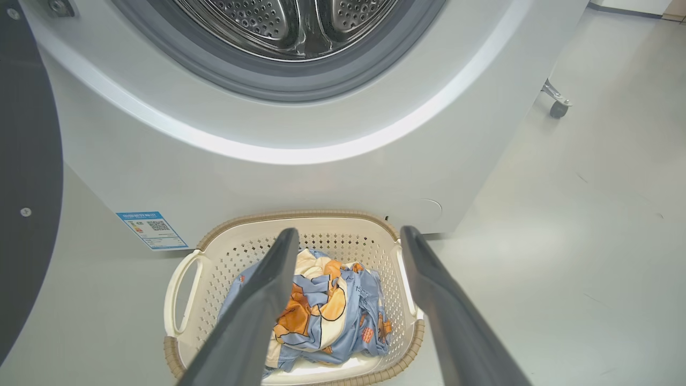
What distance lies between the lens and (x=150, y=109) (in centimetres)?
26.1

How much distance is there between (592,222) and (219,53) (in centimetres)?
72.1

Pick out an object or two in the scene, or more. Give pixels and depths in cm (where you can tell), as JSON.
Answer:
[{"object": "clothes", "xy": [327, 317], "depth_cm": 28.2}, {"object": "washing machine door", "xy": [27, 188]}]

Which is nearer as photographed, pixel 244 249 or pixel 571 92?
pixel 244 249

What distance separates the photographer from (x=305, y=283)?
0.302 meters

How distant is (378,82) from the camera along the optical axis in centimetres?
26.4

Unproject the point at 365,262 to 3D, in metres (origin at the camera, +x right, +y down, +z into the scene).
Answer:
(0.031, 0.114, 0.382)

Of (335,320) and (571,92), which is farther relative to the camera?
(571,92)

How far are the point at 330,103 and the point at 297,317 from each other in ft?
0.758

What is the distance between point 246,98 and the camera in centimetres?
26.9

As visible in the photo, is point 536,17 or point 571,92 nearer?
point 536,17

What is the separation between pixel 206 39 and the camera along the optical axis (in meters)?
0.241

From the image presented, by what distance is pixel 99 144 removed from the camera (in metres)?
0.263

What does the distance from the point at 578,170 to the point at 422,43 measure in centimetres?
65.9

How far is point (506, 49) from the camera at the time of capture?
23.8cm

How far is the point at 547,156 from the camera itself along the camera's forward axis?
2.229ft

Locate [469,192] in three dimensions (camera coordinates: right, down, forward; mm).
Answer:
(184, 13, 389)

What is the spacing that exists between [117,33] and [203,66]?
0.070 m
